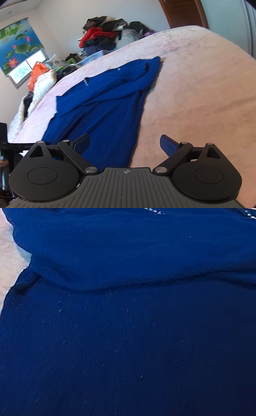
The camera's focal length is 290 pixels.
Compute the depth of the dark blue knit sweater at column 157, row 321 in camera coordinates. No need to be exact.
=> 227mm.
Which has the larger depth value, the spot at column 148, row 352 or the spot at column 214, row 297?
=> The more distant is the spot at column 214, row 297.
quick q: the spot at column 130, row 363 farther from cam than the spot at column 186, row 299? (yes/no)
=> No.
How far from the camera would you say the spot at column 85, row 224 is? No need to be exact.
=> Depth: 313mm.
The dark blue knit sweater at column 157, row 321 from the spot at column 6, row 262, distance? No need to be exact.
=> About 165mm.
